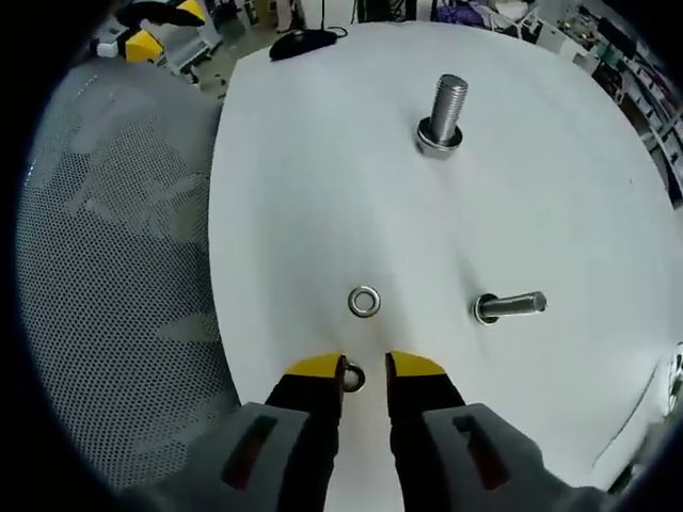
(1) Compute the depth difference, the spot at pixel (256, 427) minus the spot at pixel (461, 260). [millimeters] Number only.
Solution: -92
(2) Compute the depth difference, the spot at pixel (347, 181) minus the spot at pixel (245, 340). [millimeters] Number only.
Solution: 25
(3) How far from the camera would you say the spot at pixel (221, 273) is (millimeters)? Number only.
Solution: 149
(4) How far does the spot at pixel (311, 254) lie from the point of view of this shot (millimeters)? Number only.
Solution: 147
